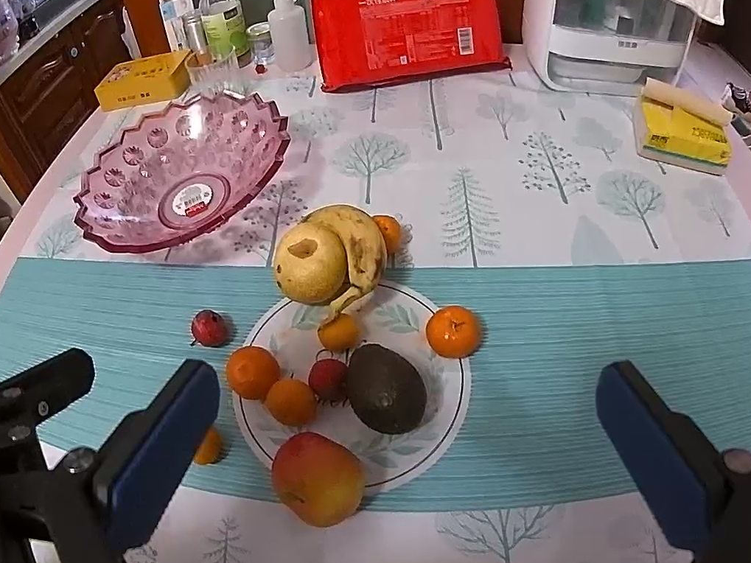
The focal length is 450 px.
Query: Let's figure out how wide the avocado seen at [388, 388] is. Answer in mm. Answer in a sentence.
Result: The span of the avocado seen at [388, 388] from edge to edge is 65mm.
Query: nearer the camera? the white plate seen at [444, 425] or the red apple seen at [318, 477]
Answer in a sentence.
Result: Between the red apple seen at [318, 477] and the white plate seen at [444, 425], the nearer to the camera turns out to be the red apple.
Query: Camera distance of the avocado seen at [388, 388], in mm? Answer in a sentence.
Result: The z-distance from the camera to the avocado seen at [388, 388] is 311mm.
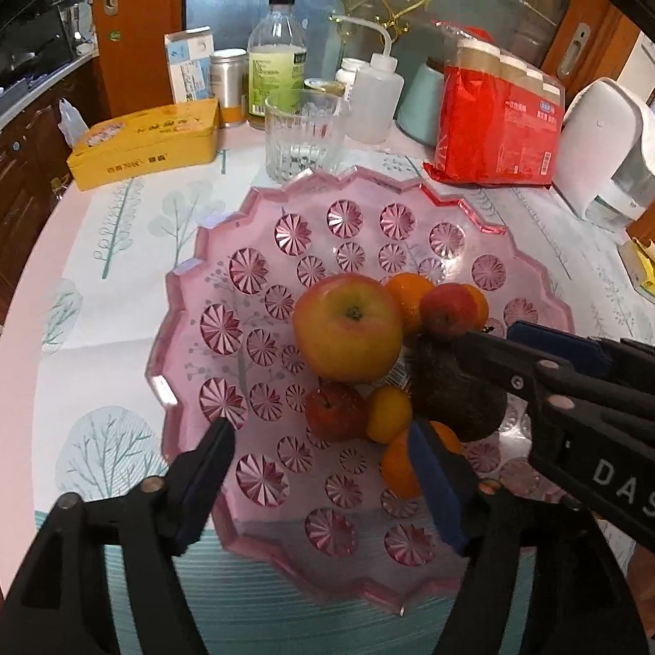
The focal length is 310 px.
Query: Let's figure out how wide the big apple seen at [347, 326] is. Answer in mm. Answer in a sentence.
Result: The span of the big apple seen at [347, 326] from edge to edge is 62mm.
Query: nearer the camera? the big apple seen at [347, 326] or the tabletop seen at [81, 283]
Answer in a sentence.
Result: Between the tabletop seen at [81, 283] and the big apple seen at [347, 326], the nearer to the camera turns out to be the big apple.
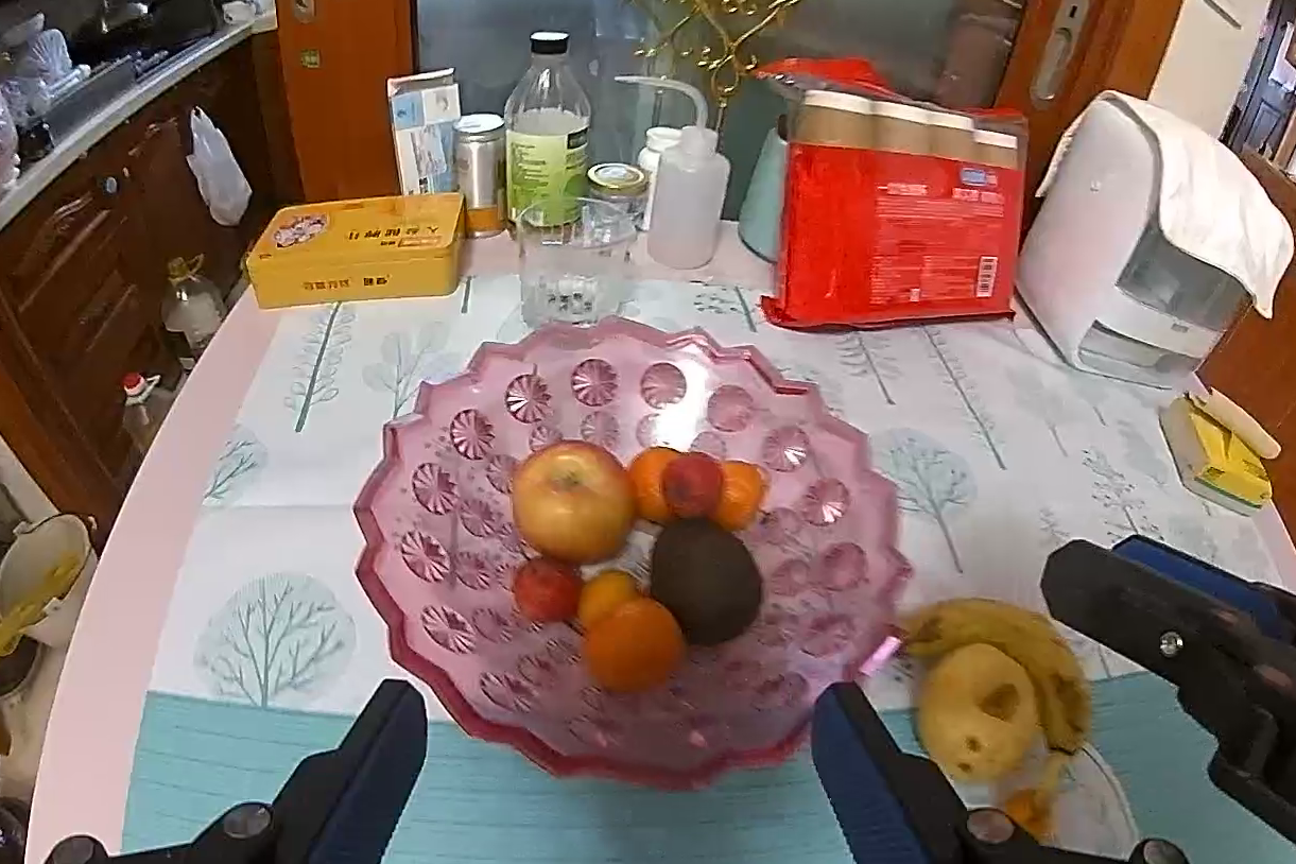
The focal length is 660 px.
Query: Let's figure out how wide the dark brown-green avocado seen at [706, 583] is. Answer in mm. Answer in a sentence.
Result: The span of the dark brown-green avocado seen at [706, 583] from edge to edge is 67mm.
Query: nearer the camera? the small red fruit seen at [549, 591] or the tree-print cloth seen at [987, 400]
Answer in a sentence.
Result: Between the tree-print cloth seen at [987, 400] and the small red fruit seen at [549, 591], the nearer to the camera turns out to be the small red fruit.
